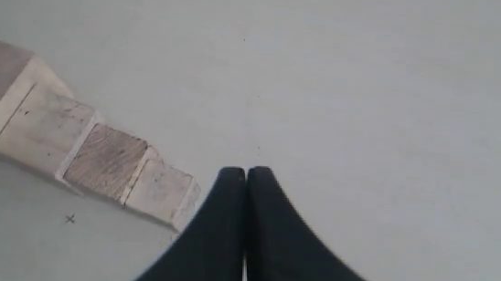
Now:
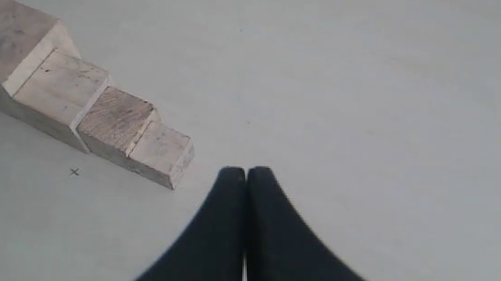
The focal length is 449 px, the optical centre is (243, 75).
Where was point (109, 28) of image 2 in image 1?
[98, 49]
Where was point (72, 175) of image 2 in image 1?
[67, 223]
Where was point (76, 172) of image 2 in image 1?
[71, 219]
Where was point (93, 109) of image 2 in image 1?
[81, 152]
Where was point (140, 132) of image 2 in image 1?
[135, 175]
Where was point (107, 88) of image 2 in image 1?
[95, 126]
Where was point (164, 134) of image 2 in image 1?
[162, 174]
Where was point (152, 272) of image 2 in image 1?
on the gripper
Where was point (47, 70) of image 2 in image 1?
[26, 112]
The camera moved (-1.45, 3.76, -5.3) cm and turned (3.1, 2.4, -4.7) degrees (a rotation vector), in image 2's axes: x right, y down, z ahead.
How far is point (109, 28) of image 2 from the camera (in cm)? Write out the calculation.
In image 1: (98, 49)
Lens distortion: small
With the camera's turn undone = (98, 49) rotated by (-3.1, -2.4, 4.7) degrees = (79, 60)
Parallax in y = 60 - 28 = 32 px
Pixels from centre = 60 - 75 = -15 px
Depth = (focal length * move down - pixels from centre * move ahead) / parallax = (449 * 3.76 - (-15) * (-5.3)) / 32 = (1688.24 - 79.5) / 32 = 1608.74 / 32 = 50.3 cm
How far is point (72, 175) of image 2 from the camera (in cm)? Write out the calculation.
In image 1: (67, 223)
Lens distortion: small
With the camera's turn undone = (67, 223) rotated by (-3.1, -2.4, 4.7) degrees = (28, 237)
Parallax in y = 237 - 175 = 62 px
Pixels from centre = 237 - 75 = 162 px
Depth = (focal length * move down - pixels from centre * move ahead) / parallax = (449 * 3.76 - 162 * (-5.3)) / 62 = (1688.24 - (-858.6)) / 62 = 2546.84 / 62 = 41.1 cm
